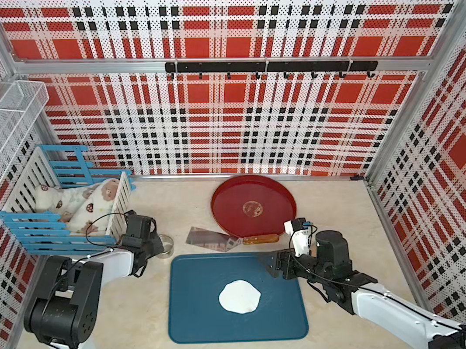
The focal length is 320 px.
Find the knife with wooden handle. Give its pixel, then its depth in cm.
(224, 242), 105.3 cm
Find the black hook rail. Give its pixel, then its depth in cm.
(340, 67), 90.5 cm
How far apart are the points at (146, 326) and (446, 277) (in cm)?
84.9
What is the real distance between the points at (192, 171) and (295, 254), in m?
0.64
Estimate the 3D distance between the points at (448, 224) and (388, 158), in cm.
35.1
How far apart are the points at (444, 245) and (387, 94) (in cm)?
48.6
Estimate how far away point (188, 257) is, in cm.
102.9
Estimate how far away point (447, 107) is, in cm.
89.0
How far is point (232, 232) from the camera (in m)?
1.05
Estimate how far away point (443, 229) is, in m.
0.91
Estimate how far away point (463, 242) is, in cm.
83.9
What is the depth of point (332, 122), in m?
1.11
